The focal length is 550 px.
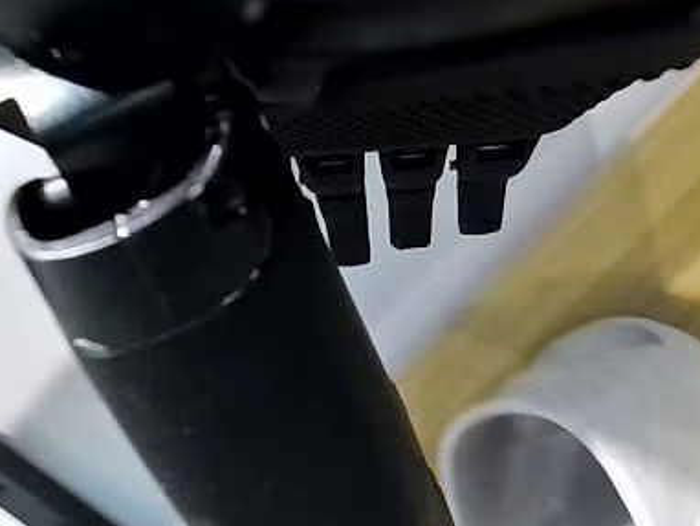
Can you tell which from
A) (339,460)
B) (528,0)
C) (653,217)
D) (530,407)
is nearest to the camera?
(528,0)

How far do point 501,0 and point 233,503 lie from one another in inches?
2.65

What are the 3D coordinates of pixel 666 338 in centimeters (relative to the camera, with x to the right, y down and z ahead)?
(13.0, 3.1, 22.9)

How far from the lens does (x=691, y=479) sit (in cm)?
17.8

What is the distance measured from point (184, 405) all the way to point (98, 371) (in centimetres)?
1.1

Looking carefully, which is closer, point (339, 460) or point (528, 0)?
point (528, 0)

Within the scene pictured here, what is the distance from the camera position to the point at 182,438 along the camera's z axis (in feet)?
0.223

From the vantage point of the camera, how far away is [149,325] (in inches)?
2.37

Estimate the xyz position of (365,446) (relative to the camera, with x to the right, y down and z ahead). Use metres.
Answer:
(0.002, 0.026, 0.077)

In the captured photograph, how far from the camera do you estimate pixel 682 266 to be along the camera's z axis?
288 millimetres

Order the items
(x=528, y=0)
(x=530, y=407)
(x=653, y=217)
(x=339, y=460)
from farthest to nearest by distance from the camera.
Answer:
(x=653, y=217) → (x=530, y=407) → (x=339, y=460) → (x=528, y=0)

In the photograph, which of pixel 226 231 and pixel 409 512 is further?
pixel 409 512

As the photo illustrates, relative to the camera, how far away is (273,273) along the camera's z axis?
0.063 metres

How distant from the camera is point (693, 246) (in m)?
0.287

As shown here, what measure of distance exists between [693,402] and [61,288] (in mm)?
215

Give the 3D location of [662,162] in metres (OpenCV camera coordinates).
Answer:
(0.157, -0.050, 0.288)

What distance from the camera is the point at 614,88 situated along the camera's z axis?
2.51 inches

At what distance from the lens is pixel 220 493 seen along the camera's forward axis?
73mm

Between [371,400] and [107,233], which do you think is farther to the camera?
[371,400]

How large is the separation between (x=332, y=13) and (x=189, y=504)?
0.212ft

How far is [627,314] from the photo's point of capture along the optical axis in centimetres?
29.2

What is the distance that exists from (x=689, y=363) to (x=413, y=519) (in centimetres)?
17.9
